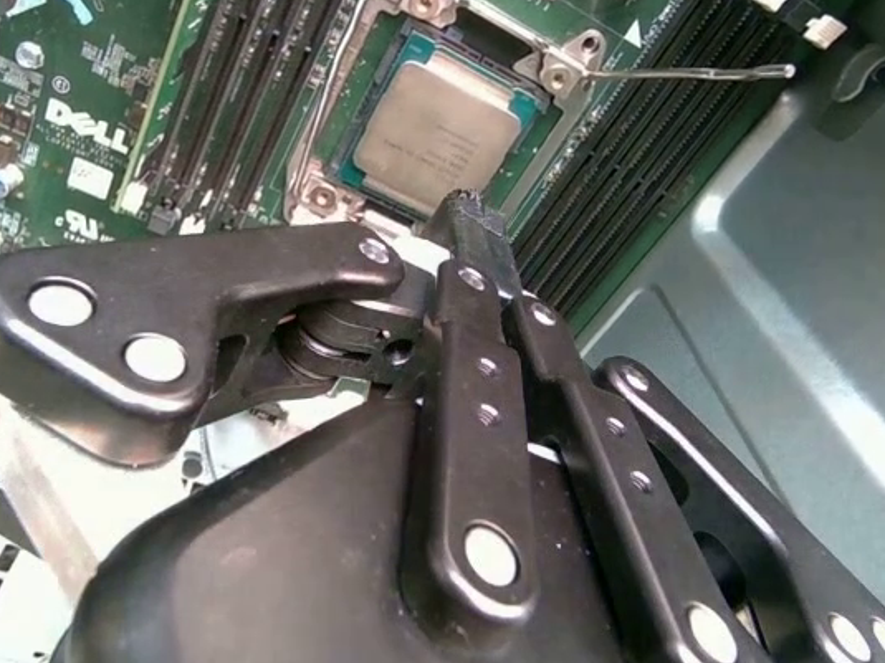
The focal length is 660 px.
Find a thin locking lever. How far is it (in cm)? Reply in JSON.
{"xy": [695, 75], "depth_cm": 20.1}
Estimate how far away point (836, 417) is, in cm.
15.3
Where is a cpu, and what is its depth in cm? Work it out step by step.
Position in the image: (437, 134)
Endpoints: (398, 202), (479, 65)
Size in the image = sqrt((479 - 398)**2 + (202 - 65)**2) = 159 px
True size ~ 5.0 cm
Distance = focal length * true size / size in the image = 660 * 5.0 / 159 = 20.8 cm
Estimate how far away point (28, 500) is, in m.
0.068
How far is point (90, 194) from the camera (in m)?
0.223
